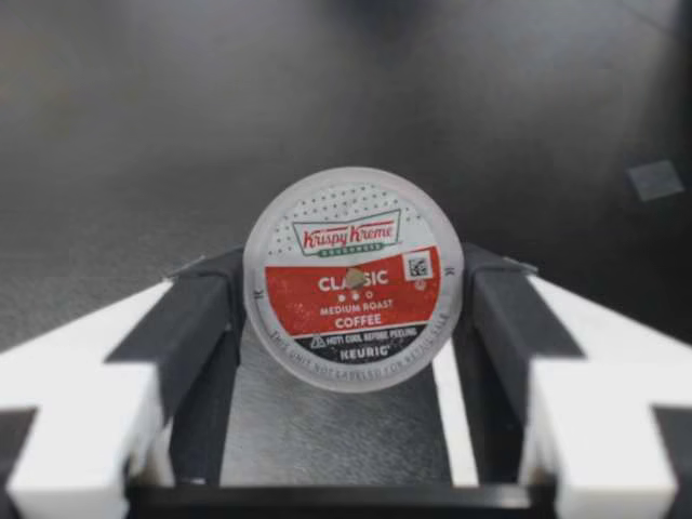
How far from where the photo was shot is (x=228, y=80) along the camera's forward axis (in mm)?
415

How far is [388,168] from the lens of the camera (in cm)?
35.0

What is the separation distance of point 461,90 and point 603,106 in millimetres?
73

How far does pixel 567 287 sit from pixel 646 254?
0.117ft

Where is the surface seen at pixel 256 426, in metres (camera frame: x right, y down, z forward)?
(-0.036, 0.067, 0.292)

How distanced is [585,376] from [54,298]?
33.7 centimetres

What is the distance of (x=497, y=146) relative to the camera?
0.339 meters

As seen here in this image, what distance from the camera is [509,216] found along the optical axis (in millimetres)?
317

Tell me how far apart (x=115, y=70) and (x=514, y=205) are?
11.02 inches

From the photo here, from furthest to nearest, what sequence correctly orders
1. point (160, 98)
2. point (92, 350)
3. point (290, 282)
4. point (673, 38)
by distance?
1. point (160, 98)
2. point (673, 38)
3. point (290, 282)
4. point (92, 350)

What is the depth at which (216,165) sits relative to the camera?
380 millimetres

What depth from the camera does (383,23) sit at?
40.7 centimetres

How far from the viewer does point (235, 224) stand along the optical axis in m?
0.354

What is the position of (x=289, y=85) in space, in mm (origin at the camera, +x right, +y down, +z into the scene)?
(-31, -107, 400)

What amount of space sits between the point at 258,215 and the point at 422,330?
248 mm

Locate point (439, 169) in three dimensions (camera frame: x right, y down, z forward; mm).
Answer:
(48, -50, 341)

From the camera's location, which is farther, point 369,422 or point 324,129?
point 324,129

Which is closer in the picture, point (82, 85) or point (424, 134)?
point (424, 134)

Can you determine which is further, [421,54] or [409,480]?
[421,54]

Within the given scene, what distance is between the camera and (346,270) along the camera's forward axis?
0.116m

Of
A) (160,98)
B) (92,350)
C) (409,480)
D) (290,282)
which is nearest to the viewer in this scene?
(92,350)

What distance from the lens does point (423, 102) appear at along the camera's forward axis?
36.7 cm

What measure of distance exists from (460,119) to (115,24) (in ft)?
0.868
